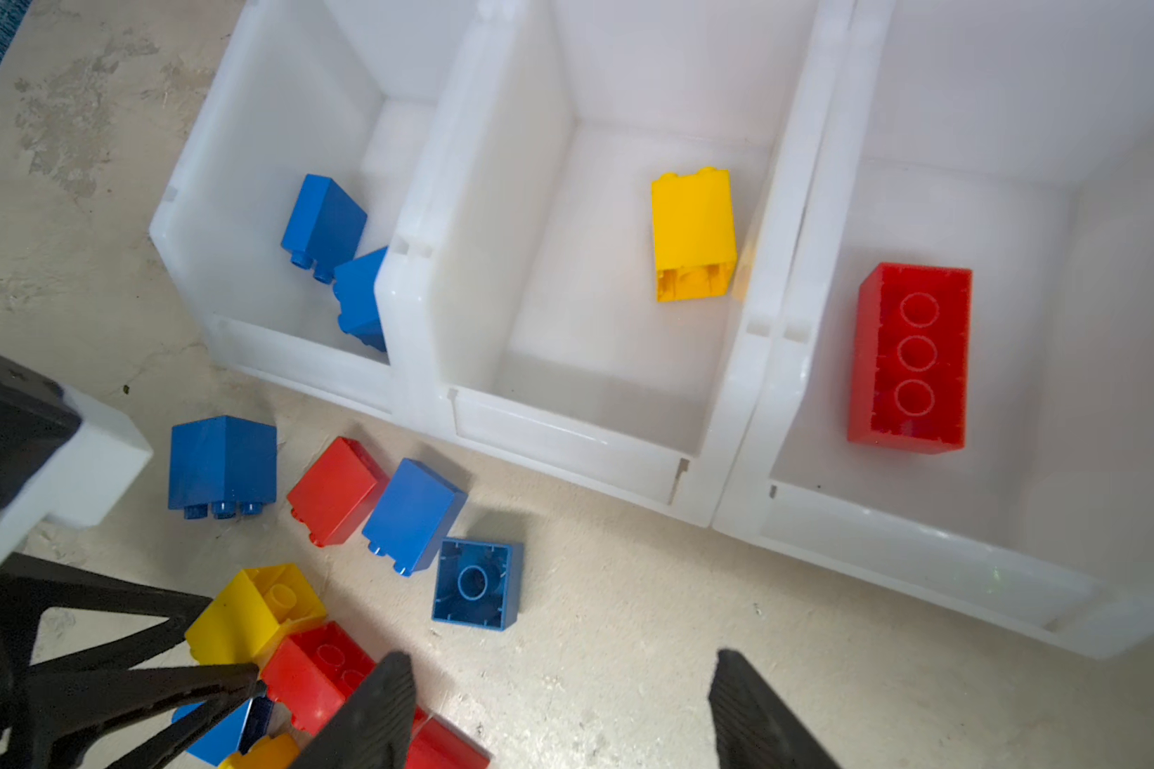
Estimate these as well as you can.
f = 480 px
From where this photo was taken, how far away is the small red brick at (333,489)? Answer in a sentence.

The distance between the lens and the small red brick at (333,489) is 22.9 cm.

Please work out how wide the small red brick at (333,489) is. Answer in a sentence.

The real width of the small red brick at (333,489) is roughly 4.3 cm.

